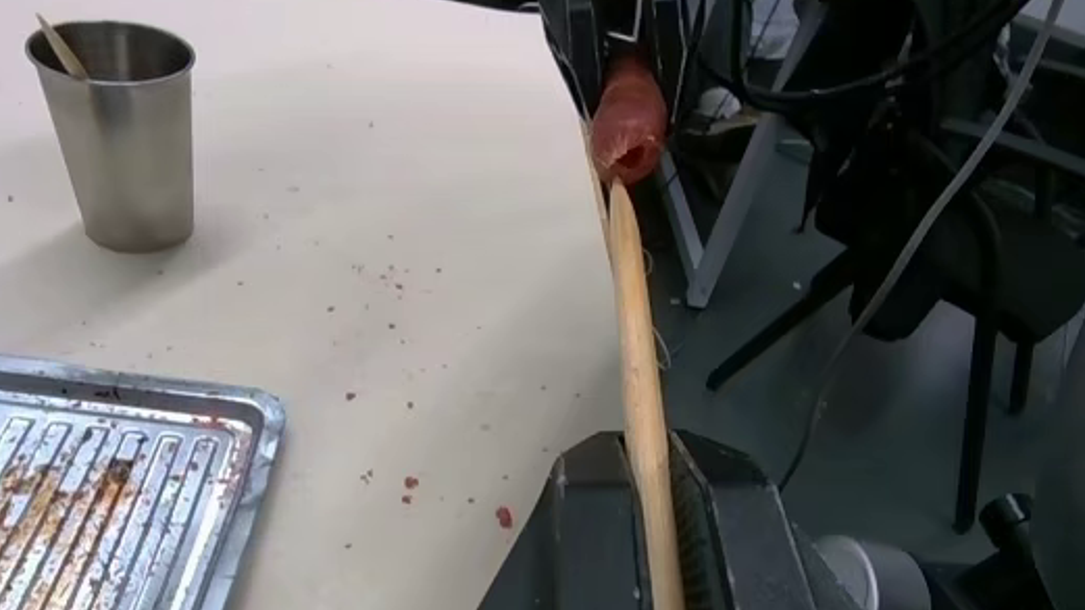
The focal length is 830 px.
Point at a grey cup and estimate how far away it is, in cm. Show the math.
Pixel: (119, 121)
Endpoints: (110, 21), (110, 248)
Span in pixels = 248 − 21 = 227 px
Real span ≈ 9.9 cm
Depth = focal length × real span / span in pixels = 830 × 9.9 / 227 = 36.2 cm
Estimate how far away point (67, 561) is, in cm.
25.9
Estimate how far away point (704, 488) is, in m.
0.076
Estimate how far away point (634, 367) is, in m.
0.105
